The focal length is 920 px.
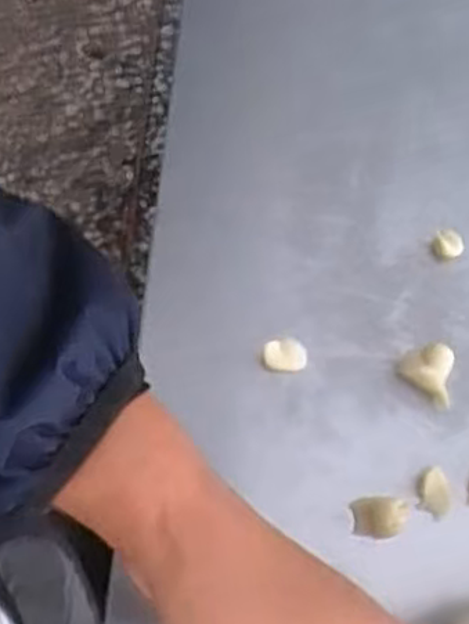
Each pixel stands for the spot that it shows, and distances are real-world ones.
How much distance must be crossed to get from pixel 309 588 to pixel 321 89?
367 mm

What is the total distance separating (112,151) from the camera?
4.924 ft

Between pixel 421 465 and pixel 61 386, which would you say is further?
pixel 421 465

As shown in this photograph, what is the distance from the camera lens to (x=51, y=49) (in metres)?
1.558

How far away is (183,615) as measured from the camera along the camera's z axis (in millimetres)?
290

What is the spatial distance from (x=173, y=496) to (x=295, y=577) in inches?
1.84

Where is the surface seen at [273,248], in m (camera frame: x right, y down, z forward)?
(0.023, -0.038, 0.544)

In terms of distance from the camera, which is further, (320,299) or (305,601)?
(320,299)

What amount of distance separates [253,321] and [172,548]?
25.3 cm

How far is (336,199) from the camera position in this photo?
55.5 cm

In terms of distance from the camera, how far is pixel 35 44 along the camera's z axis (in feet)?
5.120

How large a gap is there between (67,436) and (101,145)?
1252mm

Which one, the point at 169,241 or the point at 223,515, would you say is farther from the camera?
the point at 169,241

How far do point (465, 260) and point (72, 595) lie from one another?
29.3 centimetres

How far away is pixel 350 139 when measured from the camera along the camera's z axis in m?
0.569

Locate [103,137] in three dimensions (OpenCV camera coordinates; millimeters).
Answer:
(-209, -280, 1505)

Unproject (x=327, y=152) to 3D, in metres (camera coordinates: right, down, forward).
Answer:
(0.058, -0.099, 0.566)

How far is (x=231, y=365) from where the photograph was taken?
0.528 meters

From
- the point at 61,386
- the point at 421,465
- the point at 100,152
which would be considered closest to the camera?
the point at 61,386

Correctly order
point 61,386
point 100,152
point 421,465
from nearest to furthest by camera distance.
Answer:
1. point 61,386
2. point 421,465
3. point 100,152

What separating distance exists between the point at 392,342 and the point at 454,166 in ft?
0.406

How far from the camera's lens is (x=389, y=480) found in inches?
19.89

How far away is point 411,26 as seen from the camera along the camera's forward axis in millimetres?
596
